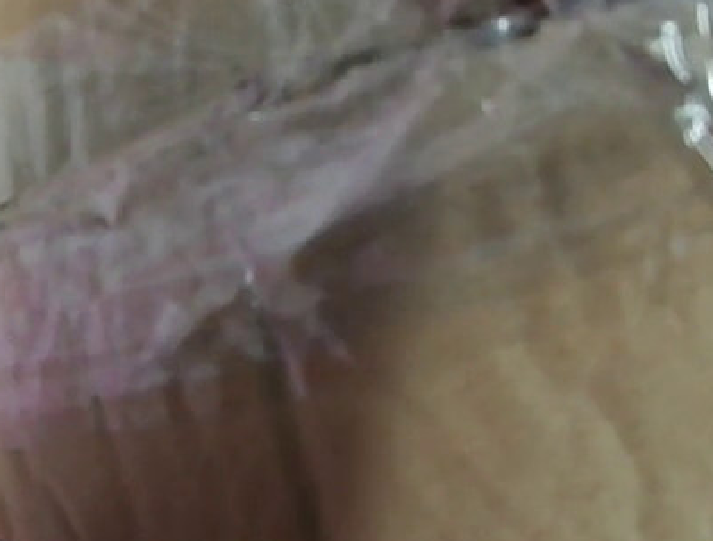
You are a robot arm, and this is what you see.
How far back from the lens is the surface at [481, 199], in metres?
Around 0.063 m.
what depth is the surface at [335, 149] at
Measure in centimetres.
7.0 cm or so.
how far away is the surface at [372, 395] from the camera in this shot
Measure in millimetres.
67 mm.
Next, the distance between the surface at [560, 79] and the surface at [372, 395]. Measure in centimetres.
roughly 3.2 cm
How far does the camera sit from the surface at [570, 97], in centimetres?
That's 6.0 cm.
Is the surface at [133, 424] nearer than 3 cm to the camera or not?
no
